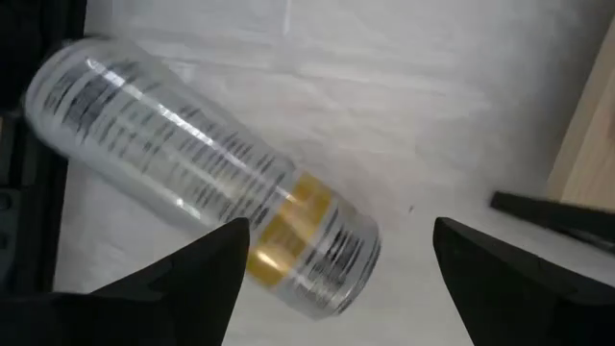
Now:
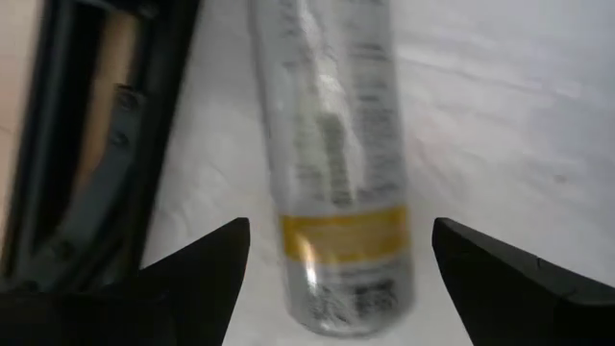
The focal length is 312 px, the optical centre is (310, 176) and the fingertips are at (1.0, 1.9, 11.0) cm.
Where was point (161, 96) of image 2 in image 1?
[39, 186]
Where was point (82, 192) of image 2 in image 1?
out of view
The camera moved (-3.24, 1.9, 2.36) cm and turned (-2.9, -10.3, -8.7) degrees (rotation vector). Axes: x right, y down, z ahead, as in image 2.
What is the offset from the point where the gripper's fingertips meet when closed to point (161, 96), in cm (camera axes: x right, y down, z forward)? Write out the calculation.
Match in image 1: (39, 186)
Lens distortion: small
With the camera's turn undone = (39, 186) rotated by (2.9, 10.3, 8.7) degrees = (127, 138)
Disparity in y = 138 − 96 = 42 px
Pixels from centre = 138 − 176 = -38 px
Depth = (focal length × move down − pixels from centre × move ahead) / disparity = (312 × 1.9 − (-38) × 2.36) / 42 = (592.8 − (-89.68)) / 42 = 682.48 / 42 = 16.2 cm
Right of the camera = (x − centre x) × depth / focal length = (161 − 310) × 16.2 / 312 = -7.7 cm
Down from the camera = (y − centre y) × depth / focal length = (96 − 176) × 16.2 / 312 = -4.2 cm
From the fingertips = (right, down, depth) − fingertips = (-7.7, -4.2, 16.2) − (1.0, 1.9, 11.0) = (-8.7, -6.1, 5.2) cm
Between the fingers? no
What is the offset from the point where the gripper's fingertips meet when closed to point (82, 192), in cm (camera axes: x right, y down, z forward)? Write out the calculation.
Match in image 1: out of view, so can't triangulate
Estimated depth ≈ 15.8 cm
Right of the camera ≈ -11.7 cm
Down from the camera ≈ 0.8 cm
From the fingertips = (right, down, depth) − fingertips = (-11.7, 0.8, 15.8) − (1.0, 1.9, 11.0) = (-12.7, -1.1, 4.8) cm
Between the fingers? no
